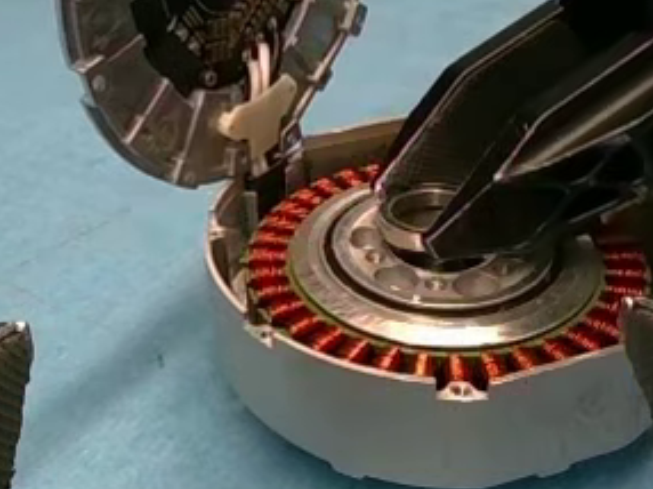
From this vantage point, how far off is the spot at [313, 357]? About 13.8 cm.
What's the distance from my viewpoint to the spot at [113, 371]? About 18.2 cm.
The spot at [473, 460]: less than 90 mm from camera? No.
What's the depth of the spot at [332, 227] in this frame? About 17.6 cm.
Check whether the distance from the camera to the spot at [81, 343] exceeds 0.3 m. No.
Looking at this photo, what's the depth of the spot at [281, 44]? About 18.2 cm.
